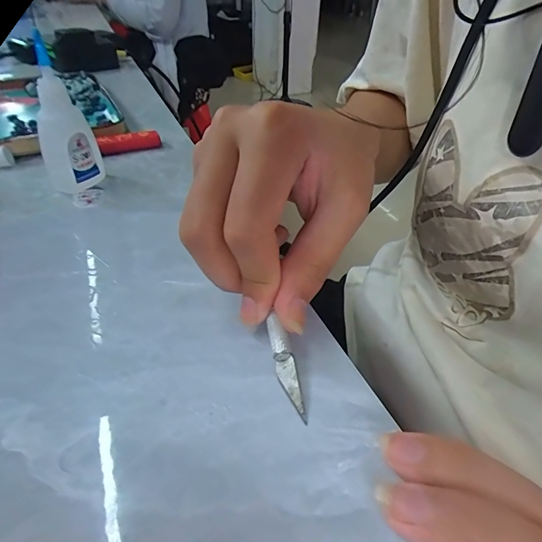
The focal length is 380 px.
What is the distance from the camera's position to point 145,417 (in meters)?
0.13

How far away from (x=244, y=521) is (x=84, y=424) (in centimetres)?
6.0

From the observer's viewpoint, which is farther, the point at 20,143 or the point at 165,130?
the point at 165,130

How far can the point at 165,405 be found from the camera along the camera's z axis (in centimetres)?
13.1

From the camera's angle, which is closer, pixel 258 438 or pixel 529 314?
pixel 258 438

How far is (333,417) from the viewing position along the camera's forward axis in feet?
0.42

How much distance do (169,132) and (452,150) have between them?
613 mm

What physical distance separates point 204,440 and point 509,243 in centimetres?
16.9

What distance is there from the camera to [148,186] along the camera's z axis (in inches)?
9.91

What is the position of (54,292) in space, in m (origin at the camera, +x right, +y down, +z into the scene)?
(-0.099, 0.010, 0.176)

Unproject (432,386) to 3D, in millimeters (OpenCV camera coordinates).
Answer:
(110, 79, 261)

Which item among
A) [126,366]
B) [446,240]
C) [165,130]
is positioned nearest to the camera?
[126,366]

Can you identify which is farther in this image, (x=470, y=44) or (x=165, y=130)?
(x=165, y=130)

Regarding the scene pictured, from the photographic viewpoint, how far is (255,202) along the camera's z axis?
0.13 m

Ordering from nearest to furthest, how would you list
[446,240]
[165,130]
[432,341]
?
[446,240], [432,341], [165,130]

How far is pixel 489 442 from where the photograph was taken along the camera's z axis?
23.4 centimetres

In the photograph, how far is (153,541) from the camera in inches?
3.96

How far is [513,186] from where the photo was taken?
18.3 centimetres

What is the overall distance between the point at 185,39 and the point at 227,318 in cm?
146.6

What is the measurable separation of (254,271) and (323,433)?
0.192ft

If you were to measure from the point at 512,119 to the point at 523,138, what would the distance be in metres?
0.01

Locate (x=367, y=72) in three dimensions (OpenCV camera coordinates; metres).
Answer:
(0.076, -0.157, 0.301)

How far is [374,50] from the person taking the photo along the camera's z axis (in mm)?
292
